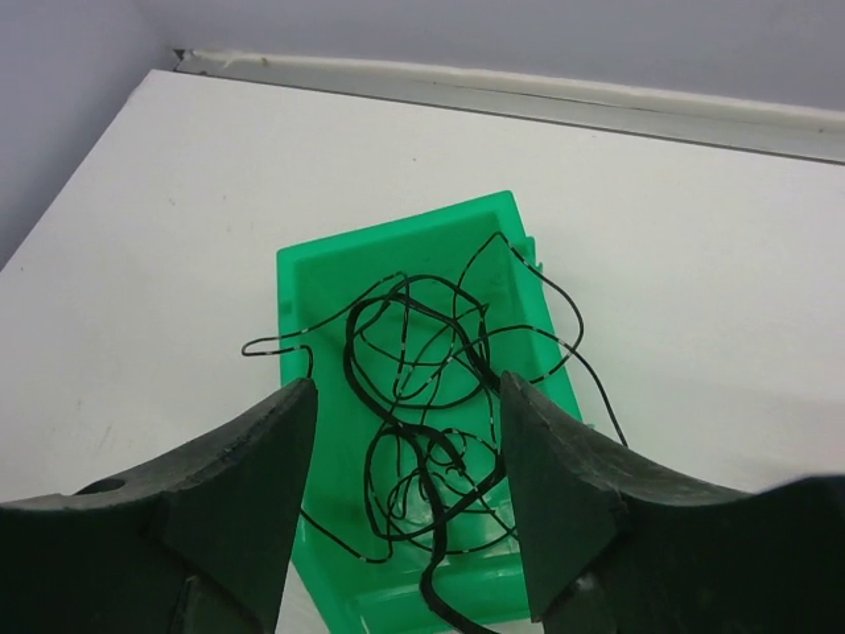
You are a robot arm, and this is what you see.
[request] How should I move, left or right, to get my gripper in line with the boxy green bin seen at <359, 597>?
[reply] Left
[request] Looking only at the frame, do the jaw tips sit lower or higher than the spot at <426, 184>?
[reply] Lower
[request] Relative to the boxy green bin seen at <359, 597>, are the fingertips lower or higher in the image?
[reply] Higher
